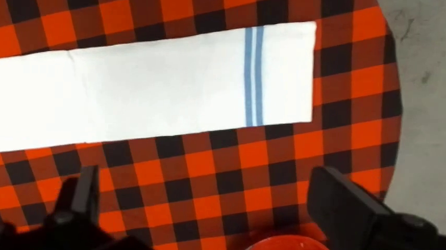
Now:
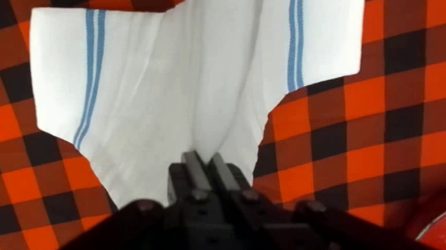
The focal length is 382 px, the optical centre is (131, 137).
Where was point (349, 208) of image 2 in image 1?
[199, 237]
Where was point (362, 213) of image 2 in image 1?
[210, 241]
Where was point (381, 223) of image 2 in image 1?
[224, 249]
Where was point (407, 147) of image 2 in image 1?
[235, 198]
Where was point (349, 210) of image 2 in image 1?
[198, 238]
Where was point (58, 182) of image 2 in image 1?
out of view
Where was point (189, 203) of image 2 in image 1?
on the gripper
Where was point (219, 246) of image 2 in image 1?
on the gripper
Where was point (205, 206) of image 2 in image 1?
on the gripper
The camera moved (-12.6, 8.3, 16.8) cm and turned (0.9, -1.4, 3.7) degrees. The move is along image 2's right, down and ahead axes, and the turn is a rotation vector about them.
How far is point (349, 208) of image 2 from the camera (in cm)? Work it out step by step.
Match in image 1: (199, 237)
Lens distortion: small
Without the rotation = (199, 237) rotated by (-0.9, 1.4, -3.7) degrees = (216, 239)
Parallax in x = 216 - 349 = -133 px
Pixels from centre = 216 - 131 = 85 px
Depth = (focal length * move right - pixels from centre * move ahead) / parallax = (382 * (-12.6) - 85 * 16.8) / (-133) = (-4813.2 - 1428) / (-133) = -6241.2 / (-133) = 46.9 cm
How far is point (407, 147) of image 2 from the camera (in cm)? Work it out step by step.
Match in image 1: (235, 198)
Lens distortion: small
Without the rotation = (235, 198) rotated by (-0.9, 1.4, -3.7) degrees = (249, 197)
Parallax in x = 249 - 407 = -158 px
Pixels from centre = 249 - 131 = 118 px
Depth = (focal length * move right - pixels from centre * move ahead) / parallax = (382 * (-12.6) - 118 * 16.8) / (-158) = (-4813.2 - 1982.4) / (-158) = -6795.6 / (-158) = 43.0 cm
